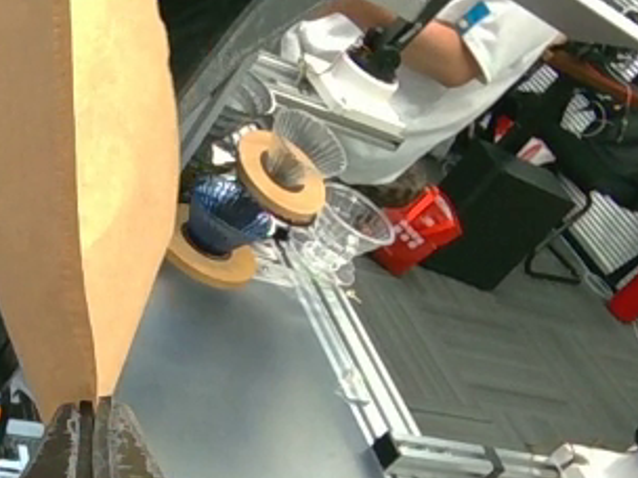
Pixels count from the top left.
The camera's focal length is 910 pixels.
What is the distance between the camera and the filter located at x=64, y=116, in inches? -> About 5.2 in.
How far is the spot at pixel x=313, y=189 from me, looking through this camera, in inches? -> Roughly 41.9 in.
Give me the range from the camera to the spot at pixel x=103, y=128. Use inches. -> Looks like 5.3 in.
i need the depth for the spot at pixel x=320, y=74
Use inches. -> The depth is 59.1 in.
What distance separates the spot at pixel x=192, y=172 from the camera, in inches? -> That's 38.5 in.
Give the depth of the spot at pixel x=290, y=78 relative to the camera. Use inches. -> Looks like 58.4 in.
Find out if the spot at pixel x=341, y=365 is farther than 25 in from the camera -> yes
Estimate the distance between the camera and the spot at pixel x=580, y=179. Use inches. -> The camera is 158.9 in from the spot at pixel x=580, y=179.
